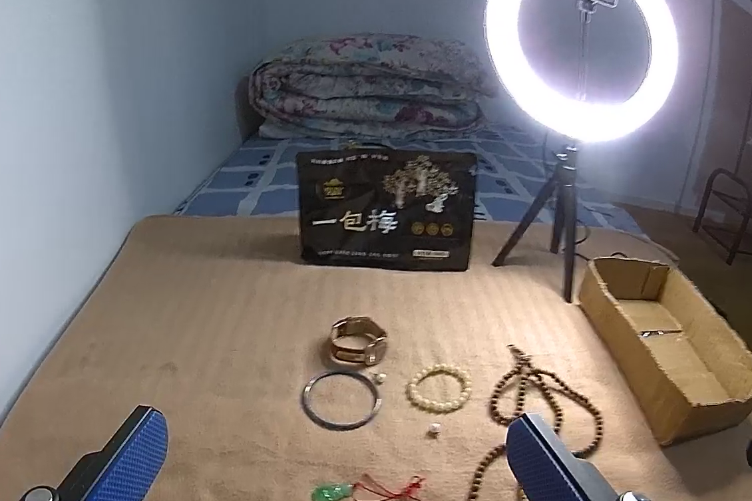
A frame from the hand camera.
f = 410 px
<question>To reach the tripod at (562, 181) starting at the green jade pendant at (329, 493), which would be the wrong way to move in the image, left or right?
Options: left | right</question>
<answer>left</answer>
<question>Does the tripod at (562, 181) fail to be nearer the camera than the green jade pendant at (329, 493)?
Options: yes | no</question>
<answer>yes</answer>
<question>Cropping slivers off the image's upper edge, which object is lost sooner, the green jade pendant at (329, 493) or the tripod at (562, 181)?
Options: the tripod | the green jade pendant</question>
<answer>the tripod</answer>
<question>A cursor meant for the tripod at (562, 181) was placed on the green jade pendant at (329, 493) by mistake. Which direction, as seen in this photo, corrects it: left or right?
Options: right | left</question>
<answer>right</answer>
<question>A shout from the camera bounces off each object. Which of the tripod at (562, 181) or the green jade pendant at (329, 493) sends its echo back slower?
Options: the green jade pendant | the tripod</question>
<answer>the tripod</answer>
